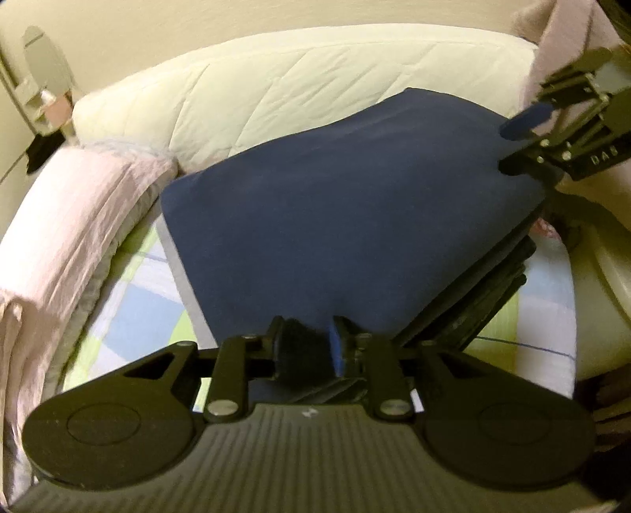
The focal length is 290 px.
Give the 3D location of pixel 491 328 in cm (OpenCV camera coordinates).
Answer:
(22.5, 8.7, 32.3)

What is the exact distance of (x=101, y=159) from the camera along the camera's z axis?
20.17 inches

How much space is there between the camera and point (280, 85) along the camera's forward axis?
0.42m

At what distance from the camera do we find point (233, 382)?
73 mm

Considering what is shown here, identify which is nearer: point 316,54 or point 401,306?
point 401,306

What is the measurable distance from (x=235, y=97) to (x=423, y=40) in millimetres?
337

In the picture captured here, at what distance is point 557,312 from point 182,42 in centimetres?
90.1

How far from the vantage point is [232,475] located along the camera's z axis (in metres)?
0.04

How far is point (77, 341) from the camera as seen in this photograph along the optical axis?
448 millimetres

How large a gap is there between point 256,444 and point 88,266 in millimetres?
621

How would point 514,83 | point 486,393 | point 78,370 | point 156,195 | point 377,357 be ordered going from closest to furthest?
point 486,393, point 377,357, point 514,83, point 78,370, point 156,195

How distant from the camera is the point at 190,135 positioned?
1.730 feet

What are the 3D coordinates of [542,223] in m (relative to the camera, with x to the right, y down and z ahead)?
(0.368, -0.061, 0.373)

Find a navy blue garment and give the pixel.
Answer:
[347,205]

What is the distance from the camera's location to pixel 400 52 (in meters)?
0.34

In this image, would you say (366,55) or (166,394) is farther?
(366,55)

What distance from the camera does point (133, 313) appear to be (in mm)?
466

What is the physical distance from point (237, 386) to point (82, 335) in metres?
0.65
